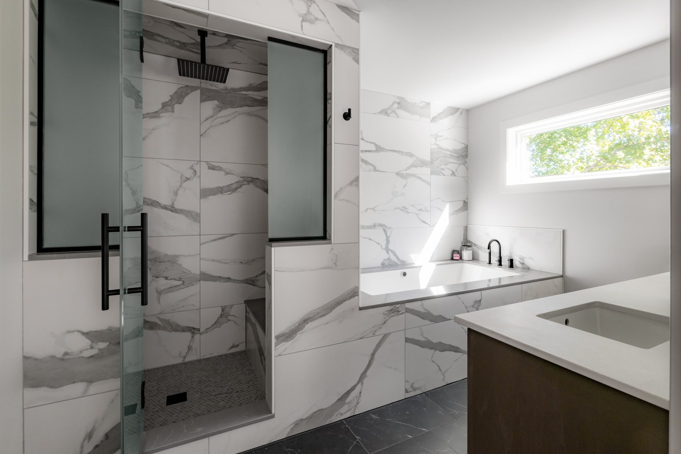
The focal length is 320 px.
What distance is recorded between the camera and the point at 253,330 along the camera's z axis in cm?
225

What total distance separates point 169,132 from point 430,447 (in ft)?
8.50

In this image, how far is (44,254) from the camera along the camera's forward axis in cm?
137

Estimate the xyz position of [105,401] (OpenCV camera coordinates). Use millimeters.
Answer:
(-1056, 785, 1444)

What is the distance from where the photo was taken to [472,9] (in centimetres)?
192

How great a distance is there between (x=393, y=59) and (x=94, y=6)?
1916 mm

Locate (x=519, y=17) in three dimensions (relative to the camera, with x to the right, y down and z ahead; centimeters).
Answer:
(111, -130, 199)

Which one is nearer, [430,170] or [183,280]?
[183,280]

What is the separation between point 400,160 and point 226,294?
2148 mm

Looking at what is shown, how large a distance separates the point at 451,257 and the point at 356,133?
2358mm

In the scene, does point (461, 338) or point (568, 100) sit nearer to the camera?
point (461, 338)

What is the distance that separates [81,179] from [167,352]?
4.75 ft

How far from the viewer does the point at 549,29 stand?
83.4 inches

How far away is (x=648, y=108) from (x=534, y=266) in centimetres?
151

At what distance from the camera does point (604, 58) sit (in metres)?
2.53

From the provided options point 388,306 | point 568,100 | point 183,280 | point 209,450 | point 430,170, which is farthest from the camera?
point 430,170

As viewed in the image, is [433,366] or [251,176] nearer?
[433,366]

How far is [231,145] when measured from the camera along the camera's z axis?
2520 mm

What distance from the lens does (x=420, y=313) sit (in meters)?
2.13

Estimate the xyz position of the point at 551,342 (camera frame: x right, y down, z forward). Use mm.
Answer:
(633, 345, 961)

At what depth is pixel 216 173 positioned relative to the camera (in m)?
2.48

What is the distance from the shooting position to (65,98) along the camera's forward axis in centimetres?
143

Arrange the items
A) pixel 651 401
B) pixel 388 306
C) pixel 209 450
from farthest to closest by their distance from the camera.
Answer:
pixel 388 306 → pixel 209 450 → pixel 651 401
